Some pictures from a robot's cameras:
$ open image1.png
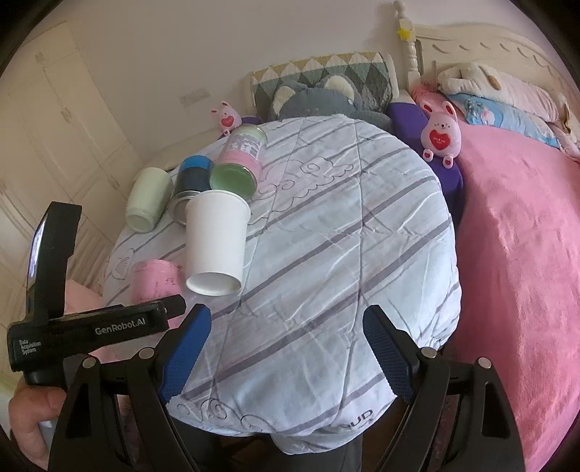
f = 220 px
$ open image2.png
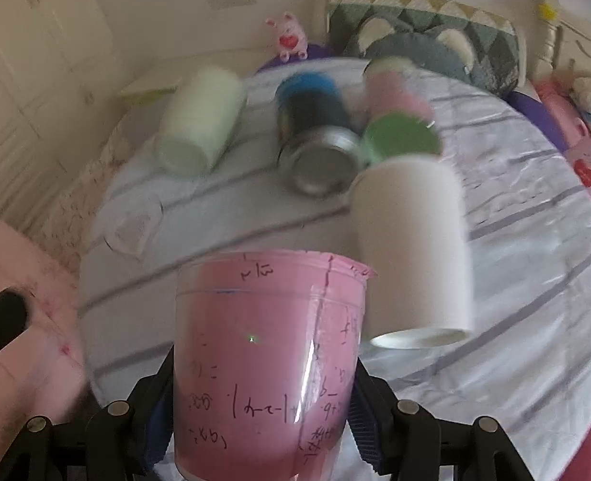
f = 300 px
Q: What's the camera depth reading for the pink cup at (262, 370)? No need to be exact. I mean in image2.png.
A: 7 centimeters
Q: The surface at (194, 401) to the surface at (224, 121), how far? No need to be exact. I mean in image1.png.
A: 101 centimeters
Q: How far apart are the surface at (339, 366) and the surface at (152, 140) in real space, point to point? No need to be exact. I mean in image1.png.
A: 208 centimeters
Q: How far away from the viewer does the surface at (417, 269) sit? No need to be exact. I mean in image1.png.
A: 17 centimeters
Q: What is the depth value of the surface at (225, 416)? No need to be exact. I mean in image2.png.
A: 7 centimeters
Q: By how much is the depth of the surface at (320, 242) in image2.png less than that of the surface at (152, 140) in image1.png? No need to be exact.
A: 131 centimeters
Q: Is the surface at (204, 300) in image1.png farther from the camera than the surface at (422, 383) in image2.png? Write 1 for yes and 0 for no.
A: 1
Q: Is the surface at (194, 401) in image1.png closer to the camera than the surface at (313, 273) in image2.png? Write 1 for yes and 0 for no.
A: 0
